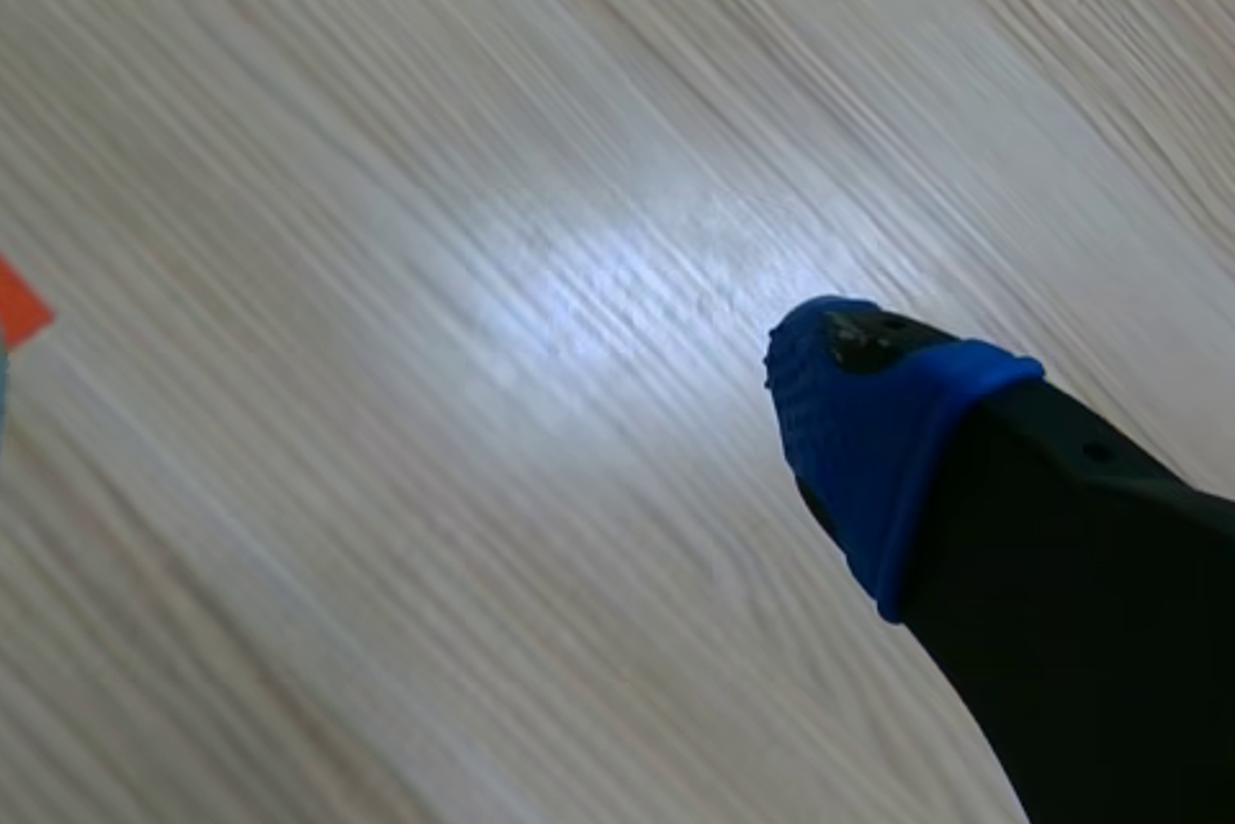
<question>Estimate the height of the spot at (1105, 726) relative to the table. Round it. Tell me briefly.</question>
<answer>Its height is 16 centimetres.</answer>
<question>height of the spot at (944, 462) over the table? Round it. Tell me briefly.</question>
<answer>It's 15 centimetres up.</answer>
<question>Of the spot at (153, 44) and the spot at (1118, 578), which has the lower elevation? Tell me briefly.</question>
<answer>It's the spot at (153, 44).</answer>
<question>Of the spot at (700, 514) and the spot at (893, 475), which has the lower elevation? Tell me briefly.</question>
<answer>It's the spot at (700, 514).</answer>
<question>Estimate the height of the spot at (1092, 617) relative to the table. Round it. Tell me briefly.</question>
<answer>It's 16 centimetres up.</answer>
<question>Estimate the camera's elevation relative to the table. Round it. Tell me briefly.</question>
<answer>It's 23 centimetres up.</answer>
